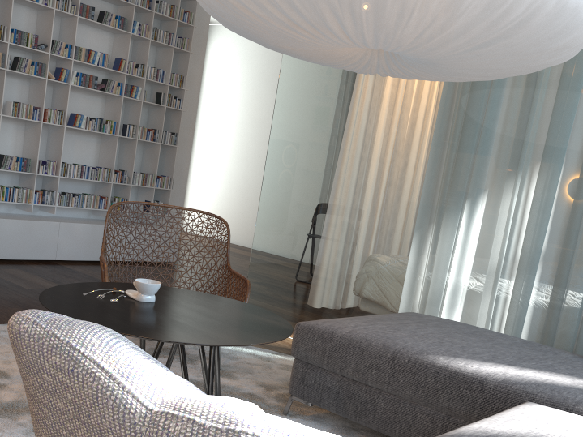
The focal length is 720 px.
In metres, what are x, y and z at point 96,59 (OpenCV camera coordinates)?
(-1.56, -1.27, 5.84)

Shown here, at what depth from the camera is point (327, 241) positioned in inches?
167

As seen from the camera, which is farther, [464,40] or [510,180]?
[510,180]

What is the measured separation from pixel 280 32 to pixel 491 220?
164 cm

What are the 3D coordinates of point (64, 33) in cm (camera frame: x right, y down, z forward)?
(-179, -145, 574)

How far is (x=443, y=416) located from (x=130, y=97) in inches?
177

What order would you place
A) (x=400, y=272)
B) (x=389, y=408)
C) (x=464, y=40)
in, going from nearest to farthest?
(x=464, y=40), (x=389, y=408), (x=400, y=272)

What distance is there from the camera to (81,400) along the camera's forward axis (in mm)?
536

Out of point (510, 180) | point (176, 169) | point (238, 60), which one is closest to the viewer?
point (510, 180)

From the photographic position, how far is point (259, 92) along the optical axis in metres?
9.10

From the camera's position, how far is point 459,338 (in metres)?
2.90

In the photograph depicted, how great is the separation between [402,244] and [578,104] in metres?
1.11

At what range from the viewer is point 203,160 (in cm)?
966

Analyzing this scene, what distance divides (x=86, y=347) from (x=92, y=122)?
561 cm

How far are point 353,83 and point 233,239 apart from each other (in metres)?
5.26

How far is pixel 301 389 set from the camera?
2.86 meters

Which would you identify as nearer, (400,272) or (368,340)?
(368,340)

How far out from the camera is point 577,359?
2.92 m

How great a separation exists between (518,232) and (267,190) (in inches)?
64.8

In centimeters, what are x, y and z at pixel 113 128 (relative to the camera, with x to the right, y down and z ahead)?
(-149, -75, 607)

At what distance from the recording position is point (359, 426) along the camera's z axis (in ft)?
9.55

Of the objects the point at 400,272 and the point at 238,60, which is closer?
the point at 400,272

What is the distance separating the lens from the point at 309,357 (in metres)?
2.84
